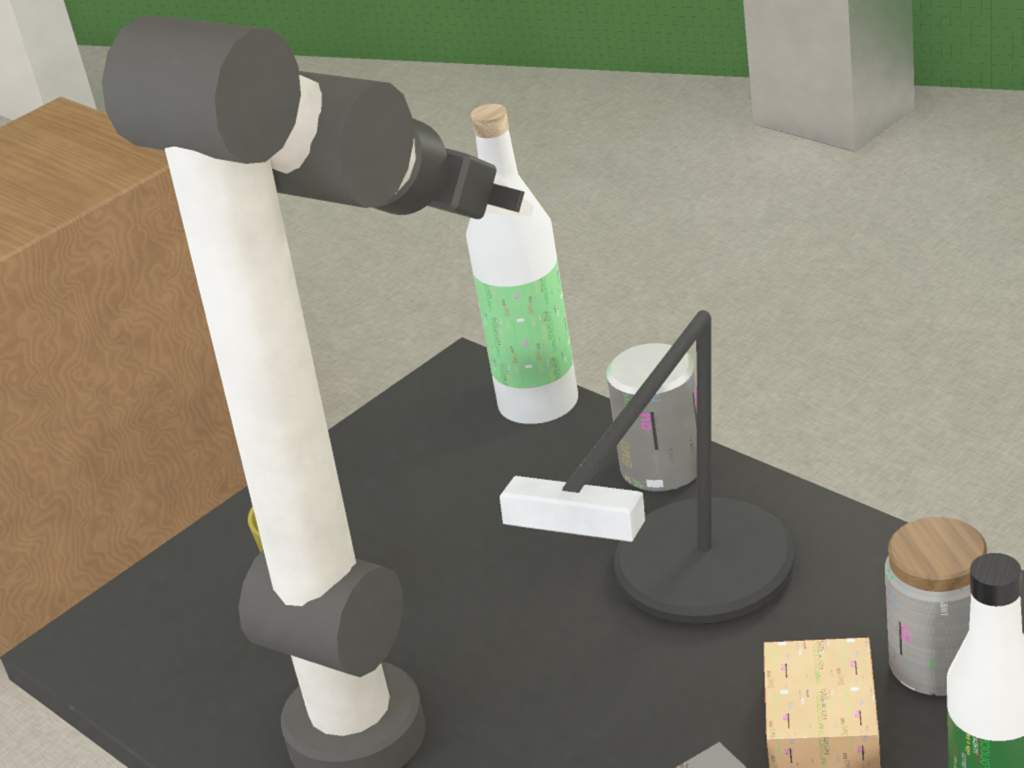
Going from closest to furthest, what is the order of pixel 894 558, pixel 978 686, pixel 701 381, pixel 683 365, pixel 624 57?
pixel 978 686
pixel 894 558
pixel 701 381
pixel 683 365
pixel 624 57

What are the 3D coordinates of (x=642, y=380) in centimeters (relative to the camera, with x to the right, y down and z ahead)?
(10.9, -0.3, 155.0)

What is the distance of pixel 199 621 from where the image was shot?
1.552 meters

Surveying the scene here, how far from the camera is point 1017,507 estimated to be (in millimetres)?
2736

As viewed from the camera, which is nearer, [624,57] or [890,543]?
[890,543]

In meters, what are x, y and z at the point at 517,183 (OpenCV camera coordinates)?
(0.005, -0.173, 1.602)

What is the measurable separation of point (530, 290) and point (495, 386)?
125 millimetres

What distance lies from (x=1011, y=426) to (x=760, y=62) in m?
1.129

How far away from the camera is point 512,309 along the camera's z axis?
1.640m

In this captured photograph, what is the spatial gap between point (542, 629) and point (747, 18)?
7.981 feet

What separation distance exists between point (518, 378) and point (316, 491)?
0.460 m

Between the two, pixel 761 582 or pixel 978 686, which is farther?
pixel 761 582

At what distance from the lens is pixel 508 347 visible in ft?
5.468

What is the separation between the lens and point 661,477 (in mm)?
1588

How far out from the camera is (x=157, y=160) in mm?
2688

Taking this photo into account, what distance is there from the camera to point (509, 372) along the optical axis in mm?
1684

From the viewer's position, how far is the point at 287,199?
152.18 inches

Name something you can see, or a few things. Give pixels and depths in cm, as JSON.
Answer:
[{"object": "bottle", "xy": [989, 672], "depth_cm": 114.5}, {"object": "can", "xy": [662, 423], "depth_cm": 155.6}]
